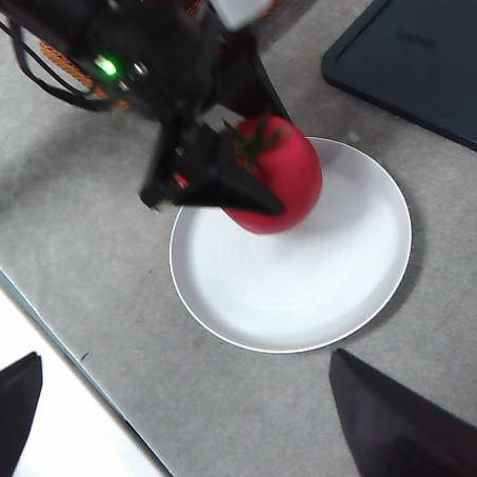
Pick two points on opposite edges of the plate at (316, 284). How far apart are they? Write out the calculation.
Real span ~ 18.3 cm
Opposite edges: (189, 314), (403, 196)
Span in the image = sqrt((403 - 189)**2 + (314 - 196)**2) = 244 px
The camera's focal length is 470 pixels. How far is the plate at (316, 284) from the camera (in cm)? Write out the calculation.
Depth = focal length * real span / span in the image = 470 * 18.3 / 244 = 35.2 cm
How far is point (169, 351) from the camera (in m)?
0.384
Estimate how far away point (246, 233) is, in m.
0.398
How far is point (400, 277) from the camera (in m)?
0.329
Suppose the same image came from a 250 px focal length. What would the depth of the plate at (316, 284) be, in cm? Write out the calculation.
Depth = focal length * real span / span in the image = 250 * 18.3 / 244 = 18.8 cm
